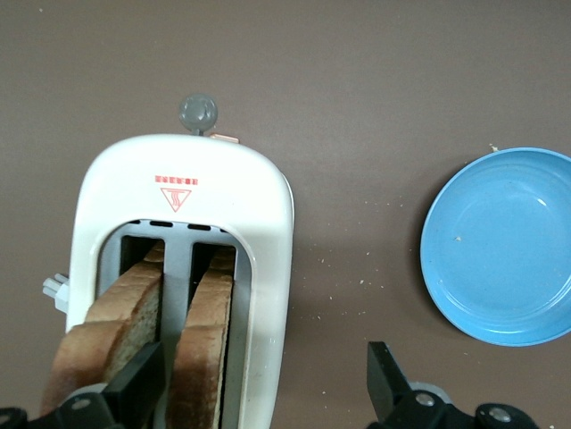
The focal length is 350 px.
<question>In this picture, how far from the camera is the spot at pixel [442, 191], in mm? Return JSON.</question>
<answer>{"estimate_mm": 331}</answer>
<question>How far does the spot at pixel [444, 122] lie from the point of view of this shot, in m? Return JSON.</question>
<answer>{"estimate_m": 0.353}</answer>
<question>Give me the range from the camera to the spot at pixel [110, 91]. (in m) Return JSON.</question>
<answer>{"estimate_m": 0.345}</answer>
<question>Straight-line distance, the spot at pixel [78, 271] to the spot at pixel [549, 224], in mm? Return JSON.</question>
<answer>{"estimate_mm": 421}</answer>
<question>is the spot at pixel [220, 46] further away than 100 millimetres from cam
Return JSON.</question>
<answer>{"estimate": true}</answer>
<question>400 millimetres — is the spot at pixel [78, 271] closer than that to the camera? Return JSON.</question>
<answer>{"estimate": true}</answer>
